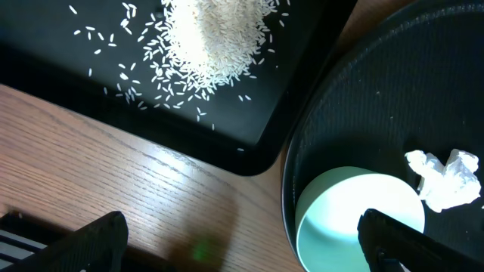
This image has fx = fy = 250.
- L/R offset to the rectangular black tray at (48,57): Left by 6.6 inches.
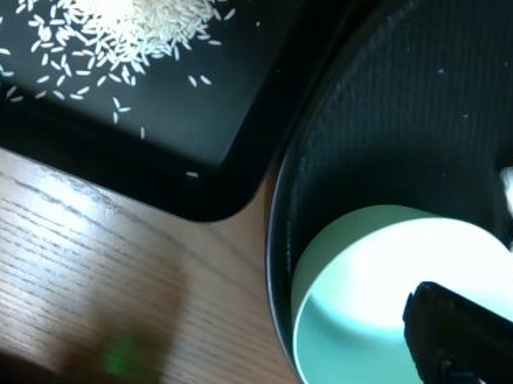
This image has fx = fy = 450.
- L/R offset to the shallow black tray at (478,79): Right by 6.0 inches.
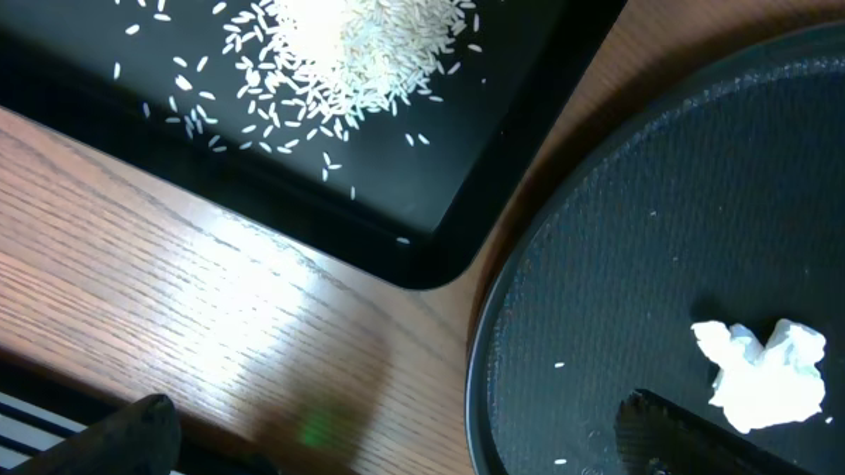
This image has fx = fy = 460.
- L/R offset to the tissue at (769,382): Right by 8.0 inches.
